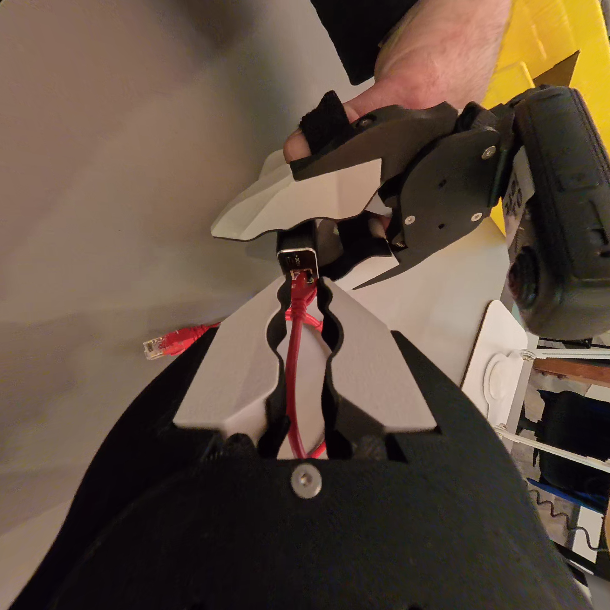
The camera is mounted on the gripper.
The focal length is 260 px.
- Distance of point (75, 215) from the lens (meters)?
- 0.155 m
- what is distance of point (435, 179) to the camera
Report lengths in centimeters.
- 12.5 cm
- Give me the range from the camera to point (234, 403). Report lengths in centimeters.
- 6.8 cm
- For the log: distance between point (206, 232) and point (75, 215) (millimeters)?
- 75 mm
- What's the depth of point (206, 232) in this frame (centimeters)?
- 19.3 cm
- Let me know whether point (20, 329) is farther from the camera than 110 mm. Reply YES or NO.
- YES
